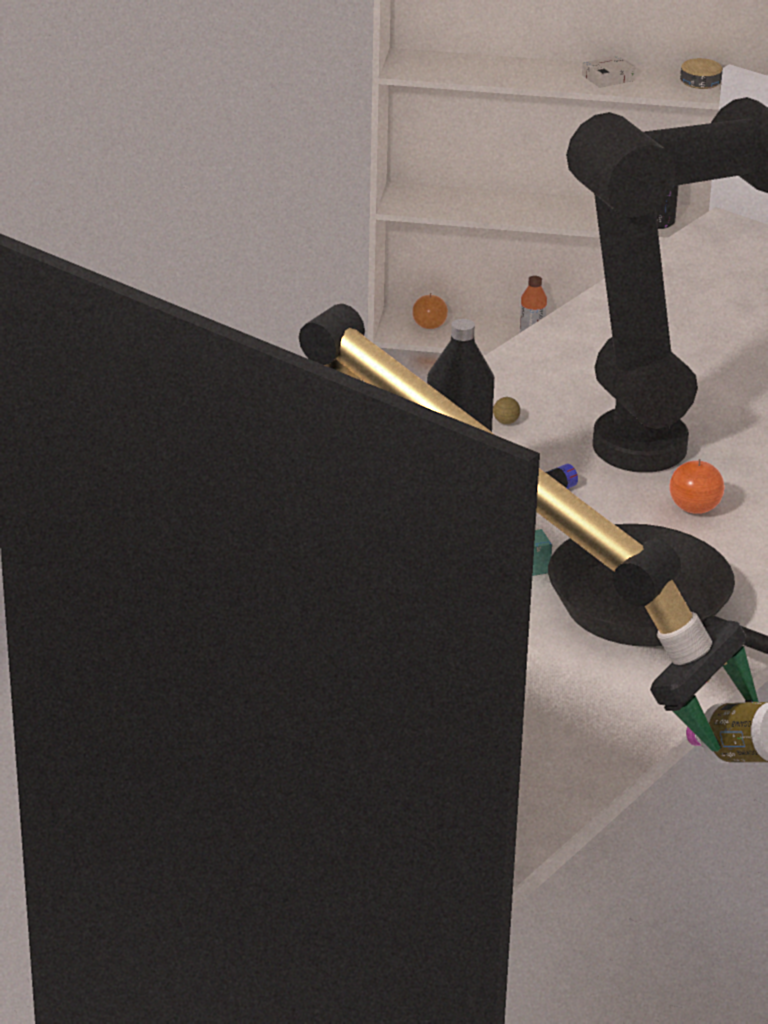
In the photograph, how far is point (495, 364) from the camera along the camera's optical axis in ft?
12.644

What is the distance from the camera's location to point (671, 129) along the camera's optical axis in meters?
3.475

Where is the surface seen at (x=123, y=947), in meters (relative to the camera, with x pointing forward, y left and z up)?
(3.333, 0.337, -0.563)

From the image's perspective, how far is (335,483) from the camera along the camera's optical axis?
106.36 inches

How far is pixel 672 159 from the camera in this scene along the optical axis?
3348 mm

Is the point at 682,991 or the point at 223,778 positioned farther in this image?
the point at 682,991

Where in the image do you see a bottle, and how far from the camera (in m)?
(737,732), 2.920 m

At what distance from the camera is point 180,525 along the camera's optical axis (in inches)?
113.85

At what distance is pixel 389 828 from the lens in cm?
289.0

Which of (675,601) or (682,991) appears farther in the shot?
(682,991)

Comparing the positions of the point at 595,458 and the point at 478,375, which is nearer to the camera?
the point at 478,375

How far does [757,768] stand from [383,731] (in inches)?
67.93

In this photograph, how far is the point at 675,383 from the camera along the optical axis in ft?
11.642

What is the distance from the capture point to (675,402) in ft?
11.701

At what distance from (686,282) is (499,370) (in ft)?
1.391

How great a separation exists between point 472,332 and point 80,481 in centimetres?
60.4

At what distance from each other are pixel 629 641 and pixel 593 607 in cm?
9.1

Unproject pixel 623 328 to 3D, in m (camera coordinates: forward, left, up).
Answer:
(3.507, -0.326, 0.250)
